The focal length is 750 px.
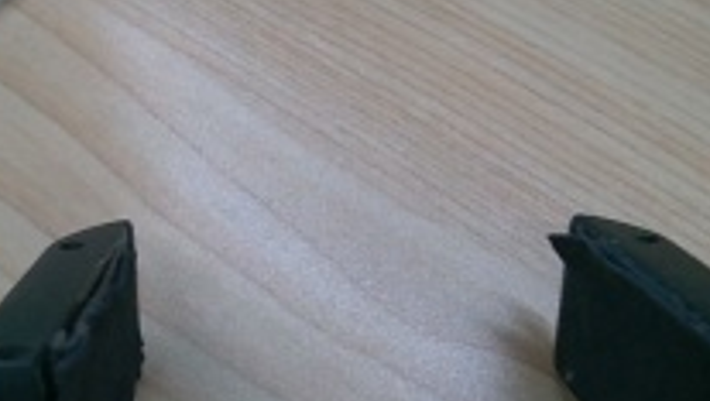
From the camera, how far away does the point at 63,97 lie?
126mm

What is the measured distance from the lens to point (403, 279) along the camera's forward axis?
0.112 meters

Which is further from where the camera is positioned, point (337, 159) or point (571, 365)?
point (337, 159)

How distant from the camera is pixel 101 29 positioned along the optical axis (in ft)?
0.443

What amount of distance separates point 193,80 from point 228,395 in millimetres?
58

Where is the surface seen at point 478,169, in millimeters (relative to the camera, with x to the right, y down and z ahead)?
(20, -5, 124)

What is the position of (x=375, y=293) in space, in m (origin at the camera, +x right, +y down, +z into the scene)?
(0.003, 0.014, 0.110)

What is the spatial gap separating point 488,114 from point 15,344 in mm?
90

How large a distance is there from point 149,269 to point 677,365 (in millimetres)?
72

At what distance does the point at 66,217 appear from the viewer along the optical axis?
4.45 inches

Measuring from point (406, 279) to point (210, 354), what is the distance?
31 mm

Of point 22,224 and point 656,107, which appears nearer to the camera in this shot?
point 22,224

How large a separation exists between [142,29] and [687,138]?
98mm

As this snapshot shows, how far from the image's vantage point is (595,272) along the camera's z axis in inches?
3.33

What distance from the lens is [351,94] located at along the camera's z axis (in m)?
0.131

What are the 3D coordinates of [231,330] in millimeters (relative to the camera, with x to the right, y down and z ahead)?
(-18, 19, 105)

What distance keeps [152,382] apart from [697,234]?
0.282ft

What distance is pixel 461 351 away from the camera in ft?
0.349

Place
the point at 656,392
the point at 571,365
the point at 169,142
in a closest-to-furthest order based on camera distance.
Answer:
the point at 656,392
the point at 571,365
the point at 169,142

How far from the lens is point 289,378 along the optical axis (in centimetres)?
10.2

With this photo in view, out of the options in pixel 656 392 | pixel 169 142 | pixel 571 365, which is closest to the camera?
pixel 656 392

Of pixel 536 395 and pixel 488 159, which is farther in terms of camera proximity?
pixel 488 159

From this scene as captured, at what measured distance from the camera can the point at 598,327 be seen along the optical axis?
0.084 metres
